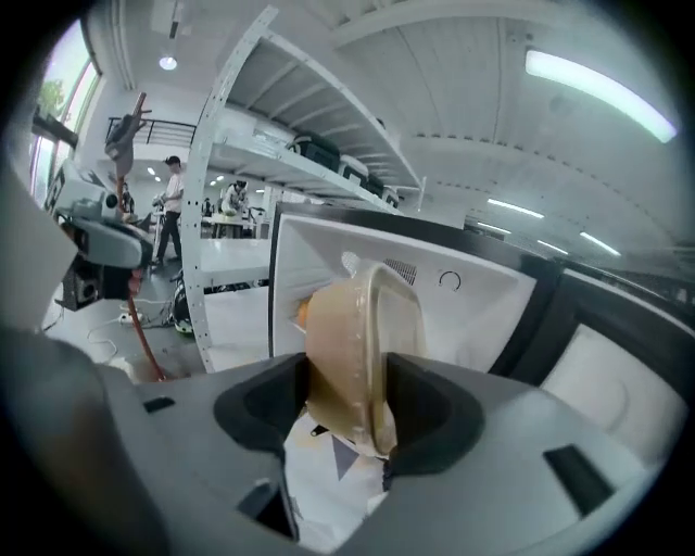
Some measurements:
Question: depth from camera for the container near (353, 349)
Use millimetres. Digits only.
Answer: 73

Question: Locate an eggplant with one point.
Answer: Not in view.

